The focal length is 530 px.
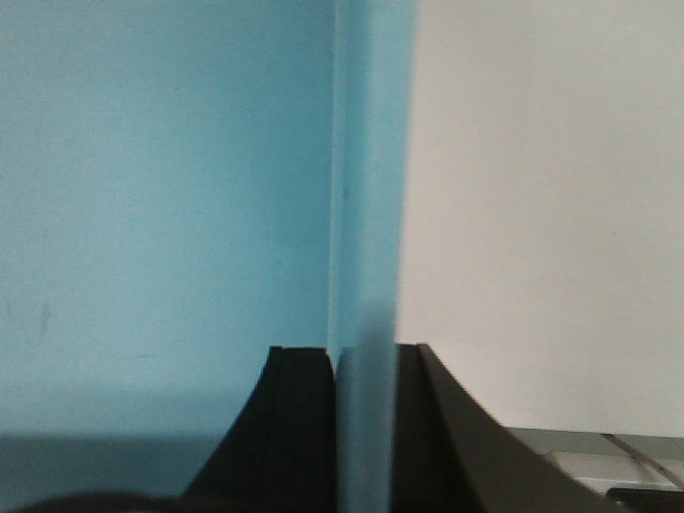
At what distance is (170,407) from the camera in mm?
188

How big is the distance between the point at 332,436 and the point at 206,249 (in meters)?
0.108

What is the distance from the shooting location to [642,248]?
264 millimetres

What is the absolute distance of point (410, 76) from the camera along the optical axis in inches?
9.73

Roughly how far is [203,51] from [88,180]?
57mm

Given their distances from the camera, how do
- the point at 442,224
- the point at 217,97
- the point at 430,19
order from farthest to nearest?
the point at 442,224
the point at 430,19
the point at 217,97

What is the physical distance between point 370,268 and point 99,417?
110 mm

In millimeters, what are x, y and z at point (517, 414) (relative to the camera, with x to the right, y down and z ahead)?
(97, 96, 294)

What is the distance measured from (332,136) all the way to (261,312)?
7.4cm

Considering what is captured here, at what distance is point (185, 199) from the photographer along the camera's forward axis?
0.173 metres

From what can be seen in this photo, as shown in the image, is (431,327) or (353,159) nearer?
(353,159)

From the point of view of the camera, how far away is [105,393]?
0.188 m

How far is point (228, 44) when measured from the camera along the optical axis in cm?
17.9

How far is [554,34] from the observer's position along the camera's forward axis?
23.3 centimetres

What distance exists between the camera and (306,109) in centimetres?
19.2

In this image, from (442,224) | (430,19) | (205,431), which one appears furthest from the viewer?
(442,224)

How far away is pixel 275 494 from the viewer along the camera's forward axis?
6.9 cm

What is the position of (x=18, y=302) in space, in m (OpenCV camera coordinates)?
(-0.111, 0.022, 0.184)

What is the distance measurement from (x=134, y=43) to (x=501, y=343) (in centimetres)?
22.3

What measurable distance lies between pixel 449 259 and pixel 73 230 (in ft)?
0.574

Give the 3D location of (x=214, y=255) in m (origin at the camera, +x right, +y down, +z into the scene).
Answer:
(-0.043, 0.005, 0.177)

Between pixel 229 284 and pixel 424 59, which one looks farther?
pixel 424 59
